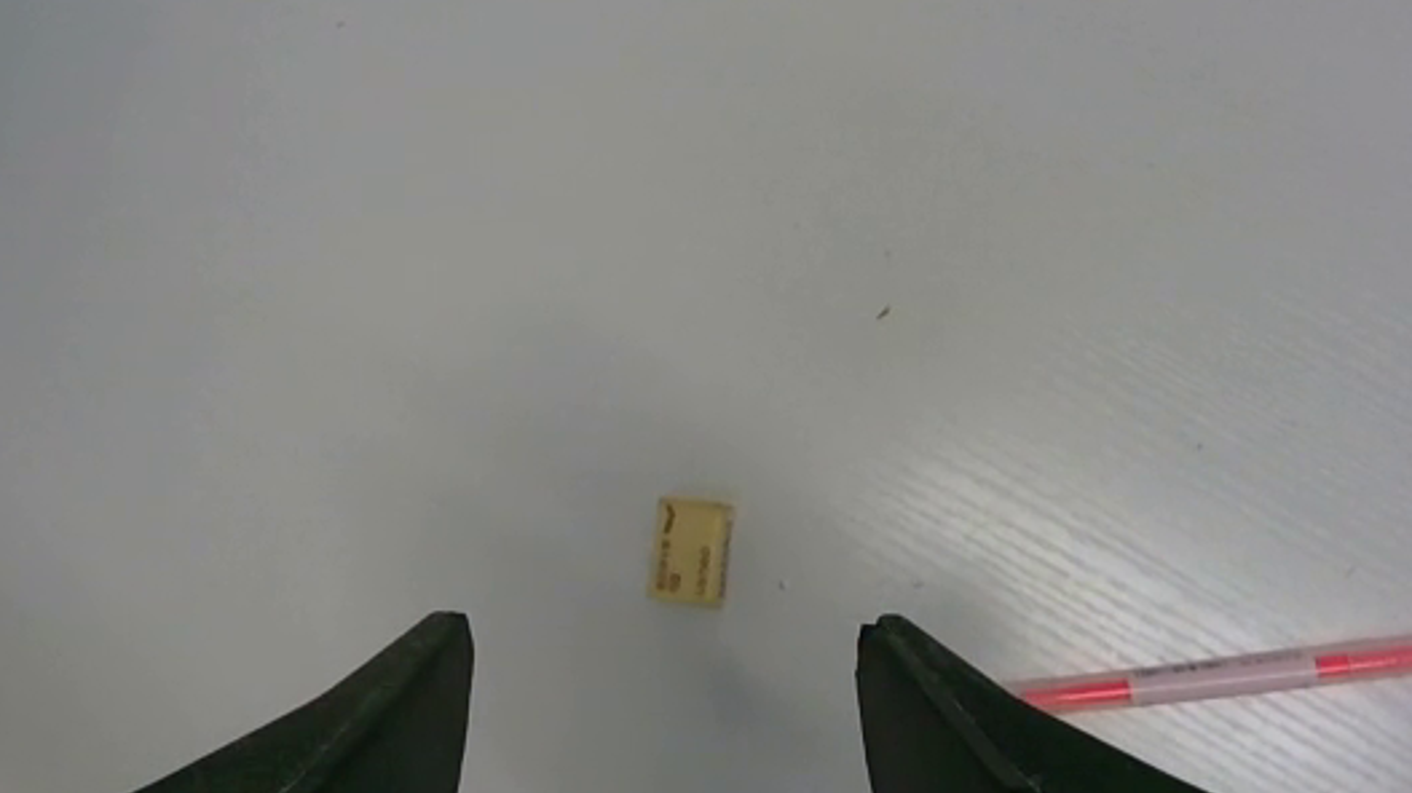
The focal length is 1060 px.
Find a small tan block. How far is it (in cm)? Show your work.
Position in the image: (689, 561)
Edge pixels: (685, 601), (696, 502)
Apparent size = sqrt((696 - 685)**2 + (601 - 502)**2) = 100 px
Physical size ~ 3.0 cm
Depth = focal length * physical size / apparent size = 1060 * 3.0 / 100 = 31.8 cm
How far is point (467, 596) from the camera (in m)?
0.353
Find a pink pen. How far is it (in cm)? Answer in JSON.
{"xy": [1373, 660], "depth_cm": 28.1}
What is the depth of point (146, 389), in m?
0.396
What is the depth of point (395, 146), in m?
0.379
